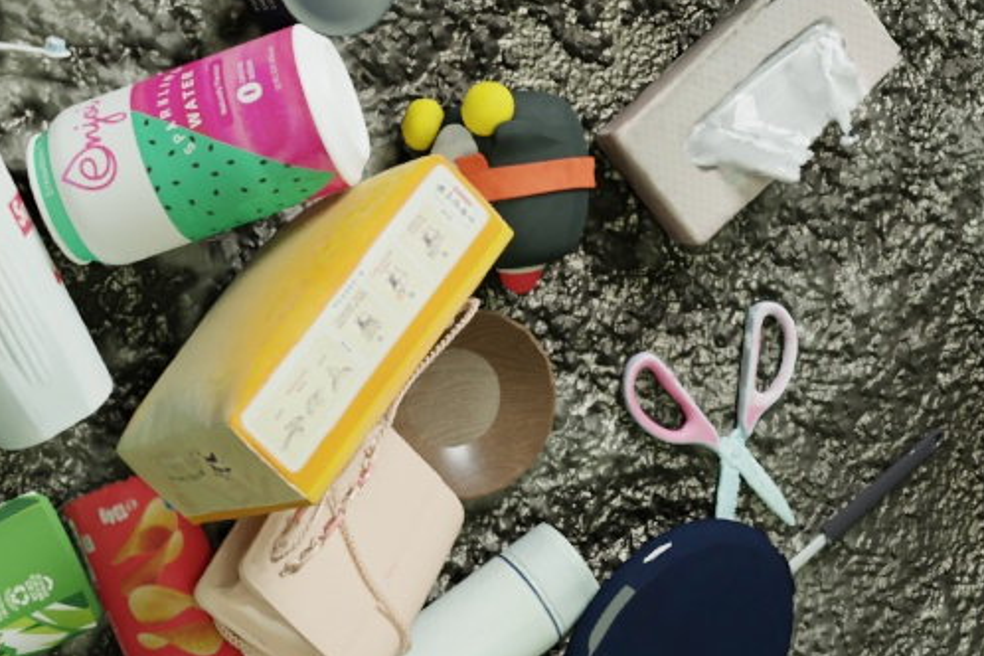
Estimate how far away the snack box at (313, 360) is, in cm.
96.5
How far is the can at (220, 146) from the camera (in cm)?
95.9
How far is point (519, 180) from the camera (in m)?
0.999
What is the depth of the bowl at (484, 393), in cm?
109.3
